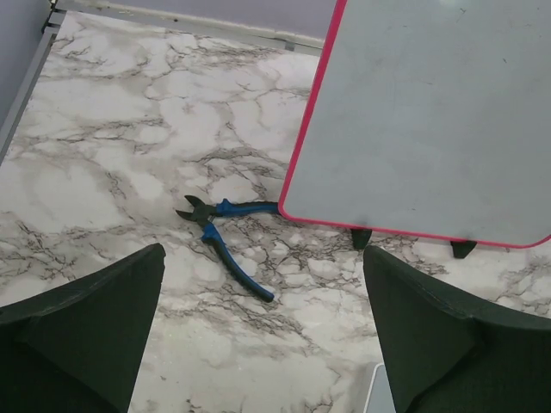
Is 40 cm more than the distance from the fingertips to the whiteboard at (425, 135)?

yes

